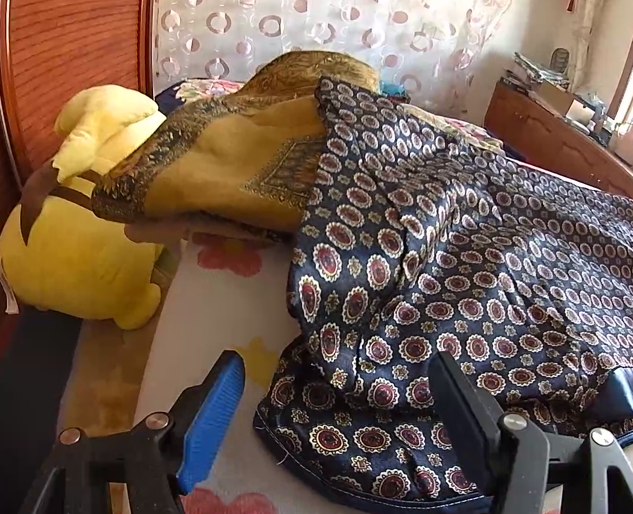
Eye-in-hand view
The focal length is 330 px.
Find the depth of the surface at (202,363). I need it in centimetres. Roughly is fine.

14 cm

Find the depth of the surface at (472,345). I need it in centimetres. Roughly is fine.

15 cm

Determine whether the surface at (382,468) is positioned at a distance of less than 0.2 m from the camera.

yes

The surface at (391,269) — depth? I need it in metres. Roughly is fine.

0.15 m

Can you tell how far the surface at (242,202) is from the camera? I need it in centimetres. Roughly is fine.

17 cm

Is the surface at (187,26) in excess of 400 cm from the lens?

no

